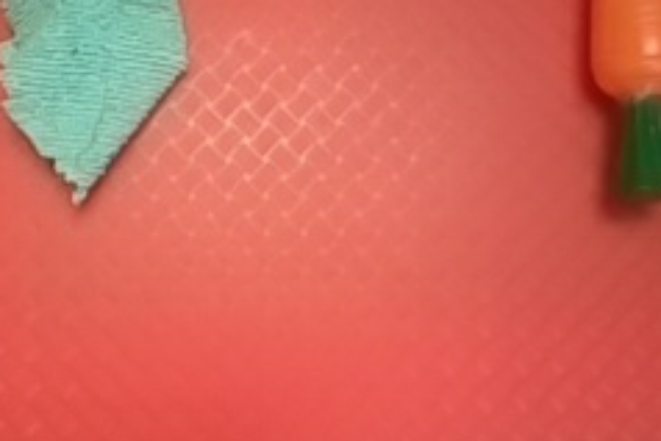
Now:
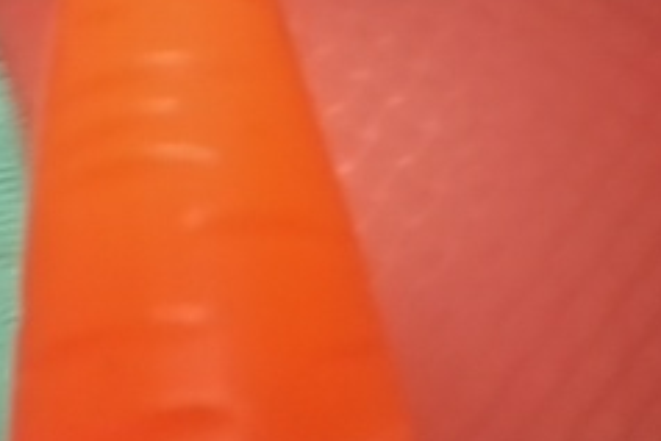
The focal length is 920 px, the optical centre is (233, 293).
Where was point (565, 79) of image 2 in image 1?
out of view
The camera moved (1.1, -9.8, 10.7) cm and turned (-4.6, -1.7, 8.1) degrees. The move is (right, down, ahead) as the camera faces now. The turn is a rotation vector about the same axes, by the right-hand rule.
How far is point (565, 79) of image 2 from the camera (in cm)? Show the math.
Match in image 1: out of view, so can't triangulate
Depth ~ 17.3 cm
